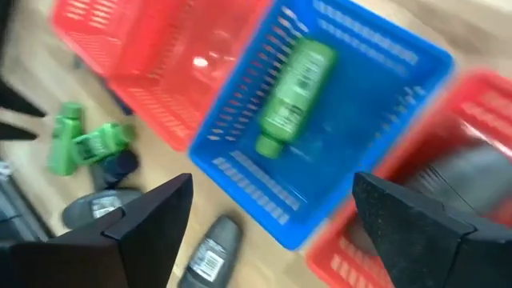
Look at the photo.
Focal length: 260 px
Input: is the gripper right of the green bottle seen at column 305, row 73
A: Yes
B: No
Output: B
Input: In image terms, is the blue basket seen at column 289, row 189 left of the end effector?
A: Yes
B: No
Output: B
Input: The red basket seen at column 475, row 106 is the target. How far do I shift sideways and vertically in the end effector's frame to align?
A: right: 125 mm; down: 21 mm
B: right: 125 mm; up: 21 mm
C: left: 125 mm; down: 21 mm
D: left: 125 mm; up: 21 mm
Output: B
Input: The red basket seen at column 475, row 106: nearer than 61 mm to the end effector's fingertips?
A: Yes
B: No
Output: B
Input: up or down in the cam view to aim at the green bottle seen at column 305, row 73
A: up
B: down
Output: A
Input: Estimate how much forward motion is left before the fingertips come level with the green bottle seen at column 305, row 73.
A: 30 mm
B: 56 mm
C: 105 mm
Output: C
